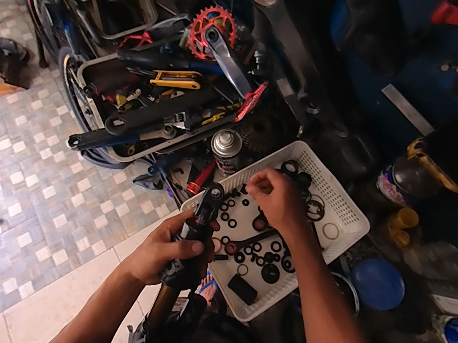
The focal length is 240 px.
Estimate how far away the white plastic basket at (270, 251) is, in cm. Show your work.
Endpoints: (210, 271), (334, 177)
True span ≈ 34.7 cm
Span in pixels = sqrt((334 - 210)^2 + (271 - 177)^2) = 156 px
Distance from the camera = focal length * true span / span in pixels = 240 * 34.7 / 156 = 53.4 cm
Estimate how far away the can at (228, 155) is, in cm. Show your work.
Endpoints: (226, 128), (226, 176)
True span ≈ 10.5 cm
Span in pixels = 176 - 128 = 48 px
Distance from the camera = focal length * true span / span in pixels = 240 * 10.5 / 48 = 52.5 cm
